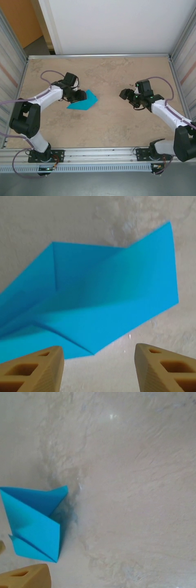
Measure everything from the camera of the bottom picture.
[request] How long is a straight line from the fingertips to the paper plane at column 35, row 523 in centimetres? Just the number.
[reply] 22.7
